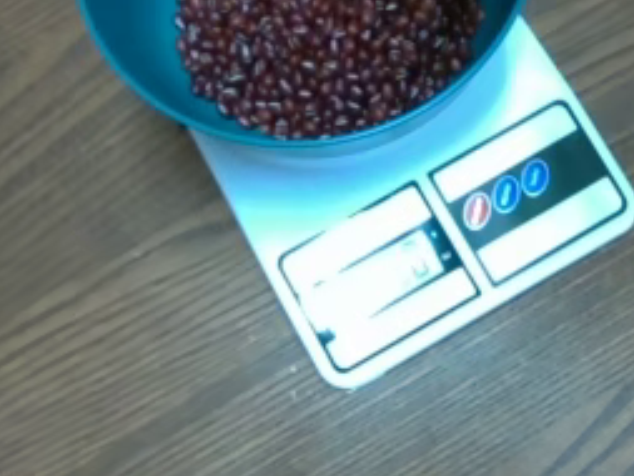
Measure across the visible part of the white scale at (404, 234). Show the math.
Real size ≈ 15.1 cm
Opposite edges: (264, 269), (572, 96)
Apparent size = √((572 − 264)² + (269 − 96)²) = 353 px
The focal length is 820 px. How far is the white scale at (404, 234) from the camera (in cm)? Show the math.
Distance from the camera = focal length × real size ÷ apparent size = 820 × 15.1 ÷ 353 = 35.1 cm
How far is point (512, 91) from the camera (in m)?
0.353
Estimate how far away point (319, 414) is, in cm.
34.3
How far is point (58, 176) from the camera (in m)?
0.377
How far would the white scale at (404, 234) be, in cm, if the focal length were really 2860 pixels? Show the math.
Distance from the camera = focal length × real size ÷ apparent size = 2860 × 15.1 ÷ 353 = 122.3 cm
